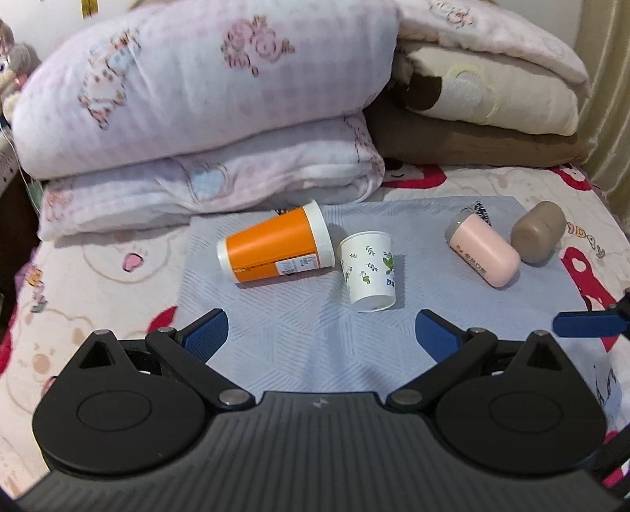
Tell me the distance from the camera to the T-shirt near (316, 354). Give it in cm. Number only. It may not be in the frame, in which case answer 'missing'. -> missing
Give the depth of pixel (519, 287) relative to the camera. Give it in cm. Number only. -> 35.5
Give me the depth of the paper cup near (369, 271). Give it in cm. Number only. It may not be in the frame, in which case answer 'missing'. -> 31.8
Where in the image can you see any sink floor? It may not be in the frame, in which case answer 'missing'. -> missing
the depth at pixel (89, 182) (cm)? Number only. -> 35.2
